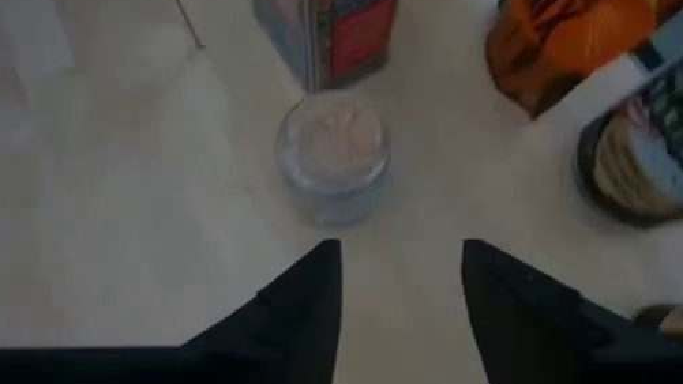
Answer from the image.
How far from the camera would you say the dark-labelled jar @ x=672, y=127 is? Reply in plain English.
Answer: About 5.3in from the camera.
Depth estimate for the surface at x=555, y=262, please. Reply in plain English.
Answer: It's 7.3in away.
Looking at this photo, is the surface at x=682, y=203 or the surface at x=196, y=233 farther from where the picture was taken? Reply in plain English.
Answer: The surface at x=196, y=233, it's more distant.
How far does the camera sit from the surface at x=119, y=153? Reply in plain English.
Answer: Close to 13.9in.
